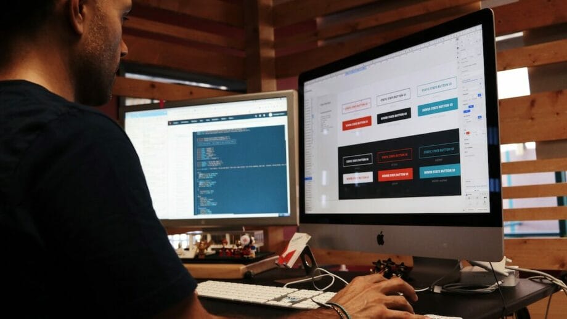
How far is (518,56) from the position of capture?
6.99ft

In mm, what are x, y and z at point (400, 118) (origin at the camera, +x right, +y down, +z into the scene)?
(288, -101, 1213)

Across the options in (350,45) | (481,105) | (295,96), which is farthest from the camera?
(350,45)

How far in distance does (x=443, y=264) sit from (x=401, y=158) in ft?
0.92

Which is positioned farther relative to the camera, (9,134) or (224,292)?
(224,292)

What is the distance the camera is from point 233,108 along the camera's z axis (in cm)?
169

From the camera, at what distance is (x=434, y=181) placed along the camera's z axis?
1.13 metres

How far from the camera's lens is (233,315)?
0.98m

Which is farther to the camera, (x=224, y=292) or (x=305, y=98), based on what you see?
(x=305, y=98)

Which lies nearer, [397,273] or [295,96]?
[397,273]

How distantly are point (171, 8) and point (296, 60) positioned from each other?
27.6 inches

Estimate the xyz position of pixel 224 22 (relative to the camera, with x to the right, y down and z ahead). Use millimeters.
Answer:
(-327, -754, 2707)

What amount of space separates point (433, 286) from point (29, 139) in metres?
0.90

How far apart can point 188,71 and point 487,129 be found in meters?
1.84

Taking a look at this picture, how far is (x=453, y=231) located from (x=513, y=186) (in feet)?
4.07

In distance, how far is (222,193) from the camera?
1.69 meters

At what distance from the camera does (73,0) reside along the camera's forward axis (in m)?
0.72

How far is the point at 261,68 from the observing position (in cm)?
262

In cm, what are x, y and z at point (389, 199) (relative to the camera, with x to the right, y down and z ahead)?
(26, 10, 122)

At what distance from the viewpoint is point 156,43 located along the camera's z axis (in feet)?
8.13

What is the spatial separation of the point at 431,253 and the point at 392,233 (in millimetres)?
115

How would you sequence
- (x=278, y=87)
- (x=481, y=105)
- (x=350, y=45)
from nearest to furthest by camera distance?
1. (x=481, y=105)
2. (x=350, y=45)
3. (x=278, y=87)

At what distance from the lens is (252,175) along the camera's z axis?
166cm
